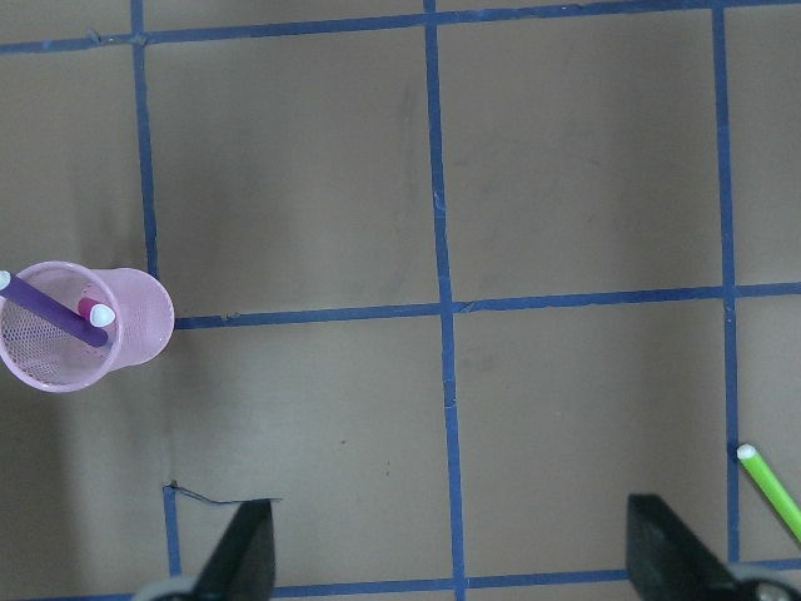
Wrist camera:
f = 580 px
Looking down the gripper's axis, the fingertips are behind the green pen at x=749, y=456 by 316 millimetres.
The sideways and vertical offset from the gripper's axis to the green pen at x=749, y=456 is 276 millimetres right and 108 millimetres down.
